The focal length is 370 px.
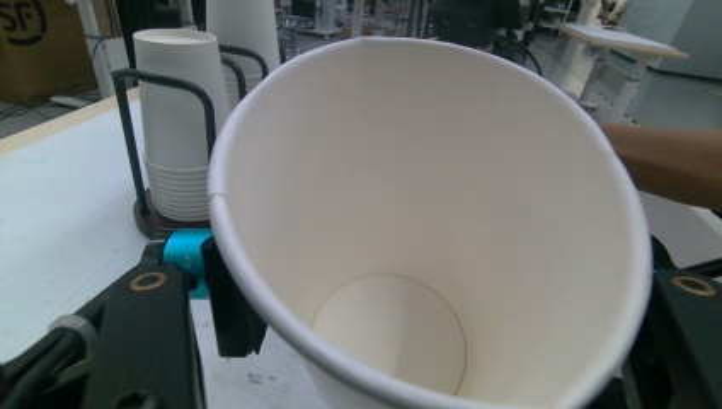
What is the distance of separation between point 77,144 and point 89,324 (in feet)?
1.433

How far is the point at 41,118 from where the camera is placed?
68.35 inches

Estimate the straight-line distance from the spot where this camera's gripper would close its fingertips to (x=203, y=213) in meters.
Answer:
0.229

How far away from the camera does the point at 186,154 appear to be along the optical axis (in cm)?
26.8

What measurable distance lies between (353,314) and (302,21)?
398.9cm

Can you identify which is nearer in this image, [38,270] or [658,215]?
[38,270]

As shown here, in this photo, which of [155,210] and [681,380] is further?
[155,210]

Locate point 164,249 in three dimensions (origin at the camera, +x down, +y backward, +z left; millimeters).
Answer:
(10, -81, 43)

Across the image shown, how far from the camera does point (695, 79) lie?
12.148 ft

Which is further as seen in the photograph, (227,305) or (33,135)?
(33,135)

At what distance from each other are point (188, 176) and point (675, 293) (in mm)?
283

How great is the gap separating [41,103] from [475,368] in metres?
2.449

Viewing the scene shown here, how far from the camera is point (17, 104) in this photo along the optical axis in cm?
182.9

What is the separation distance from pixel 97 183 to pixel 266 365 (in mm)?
262

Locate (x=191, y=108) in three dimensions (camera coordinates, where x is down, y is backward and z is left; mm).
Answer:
(-65, -253, 115)

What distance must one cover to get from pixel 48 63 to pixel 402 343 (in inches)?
94.51

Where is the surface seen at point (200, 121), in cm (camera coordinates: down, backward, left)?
(-5.7, -25.9, 11.2)

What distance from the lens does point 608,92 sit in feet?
9.945

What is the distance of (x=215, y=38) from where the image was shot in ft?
0.863

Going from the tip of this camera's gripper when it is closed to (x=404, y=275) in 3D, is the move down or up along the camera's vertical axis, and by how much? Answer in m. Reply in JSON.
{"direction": "down", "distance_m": 0.018}

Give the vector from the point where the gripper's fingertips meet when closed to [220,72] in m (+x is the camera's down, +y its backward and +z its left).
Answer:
(-0.104, -0.160, 0.113)

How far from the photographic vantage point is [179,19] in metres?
2.210

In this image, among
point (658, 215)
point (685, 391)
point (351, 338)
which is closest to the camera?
point (685, 391)

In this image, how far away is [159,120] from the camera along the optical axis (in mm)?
257

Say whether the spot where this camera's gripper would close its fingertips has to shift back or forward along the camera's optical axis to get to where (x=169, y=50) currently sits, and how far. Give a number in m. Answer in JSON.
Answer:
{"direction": "forward", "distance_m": 0.124}

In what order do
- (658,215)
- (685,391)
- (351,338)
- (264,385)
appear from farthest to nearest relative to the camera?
1. (658,215)
2. (264,385)
3. (351,338)
4. (685,391)

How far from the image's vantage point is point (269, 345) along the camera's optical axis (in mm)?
227
